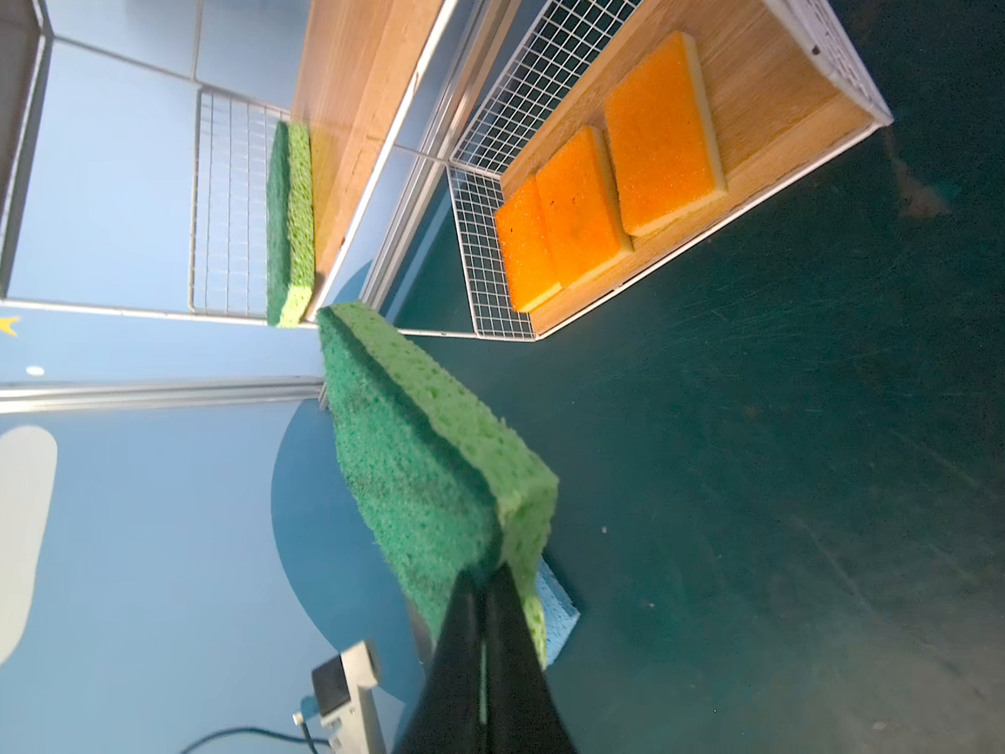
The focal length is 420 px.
How much length does the orange sponge @ x=656, y=108 have, in meters? The overall length of the orange sponge @ x=656, y=108 works out to 0.118 m.
To pick up the orange sponge @ x=656, y=108, how wide is it across, in meters? The orange sponge @ x=656, y=108 is approximately 0.073 m in width.
How far does the camera sit from the green sponge @ x=288, y=190, in meters? The green sponge @ x=288, y=190 appears at a camera distance of 0.290 m.
